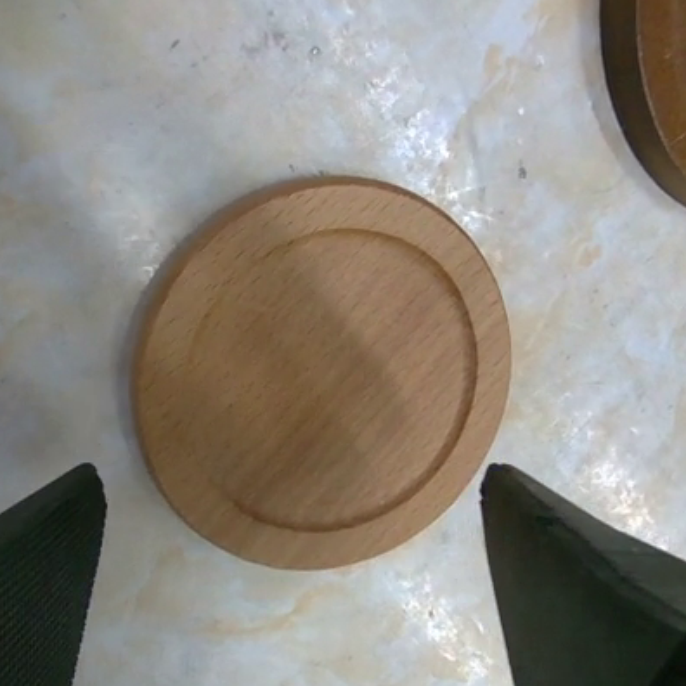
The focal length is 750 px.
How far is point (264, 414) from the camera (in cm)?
16.4
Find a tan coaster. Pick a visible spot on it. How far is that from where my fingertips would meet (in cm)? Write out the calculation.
Where the fingertips would meet: pixel (293, 485), depth ≈ 14.9 cm
Tan coaster: pixel (324, 362), depth ≈ 16.5 cm
Ahead = object depth - fingertip depth = 16.5 - 14.9 = 1.6 cm
Right of the fingertips ≈ 0.7 cm
Down from the fingertips ≈ -2.5 cm
Distance = √(ahead² + right² + down²) = √(1.6² + 0.7² + (-2.5)²) = 3.0 cm
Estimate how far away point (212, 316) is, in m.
0.15
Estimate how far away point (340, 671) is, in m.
0.20
